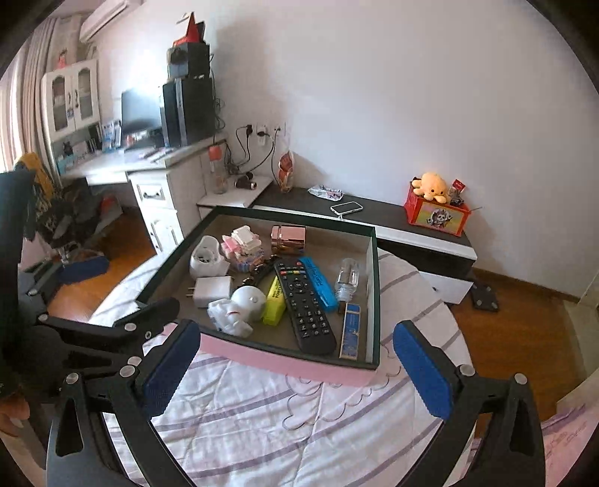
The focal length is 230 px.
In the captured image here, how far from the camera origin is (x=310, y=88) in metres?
0.94

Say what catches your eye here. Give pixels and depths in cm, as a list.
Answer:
- black remote (304, 306): 26.8 cm
- phone (347, 207): 113.0 cm
- thin blue box (350, 330): 25.1 cm
- red box (436, 213): 96.8 cm
- yellow marker (275, 301): 27.6 cm
- low cabinet (393, 217): 109.3 cm

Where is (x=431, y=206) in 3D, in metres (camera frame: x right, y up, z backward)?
(0.660, 0.243, -0.954)

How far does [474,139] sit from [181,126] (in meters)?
1.51

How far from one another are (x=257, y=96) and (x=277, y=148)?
0.33 m

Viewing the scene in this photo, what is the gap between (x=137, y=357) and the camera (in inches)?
2.95

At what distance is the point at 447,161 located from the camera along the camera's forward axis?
964 millimetres

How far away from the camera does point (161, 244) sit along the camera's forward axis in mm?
1154

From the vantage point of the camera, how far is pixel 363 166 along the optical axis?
1.14 meters

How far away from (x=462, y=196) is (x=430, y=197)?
351mm

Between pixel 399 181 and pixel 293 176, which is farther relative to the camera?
pixel 293 176

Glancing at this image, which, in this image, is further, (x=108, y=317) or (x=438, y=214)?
(x=438, y=214)

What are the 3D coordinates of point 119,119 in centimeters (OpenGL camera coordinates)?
(-144.7, 113.2, -123.4)

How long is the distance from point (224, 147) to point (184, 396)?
4.359ft

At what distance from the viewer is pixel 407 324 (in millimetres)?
104

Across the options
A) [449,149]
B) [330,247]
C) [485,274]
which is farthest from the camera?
[485,274]

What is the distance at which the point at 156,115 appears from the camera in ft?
3.39

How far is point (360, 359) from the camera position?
0.23 m
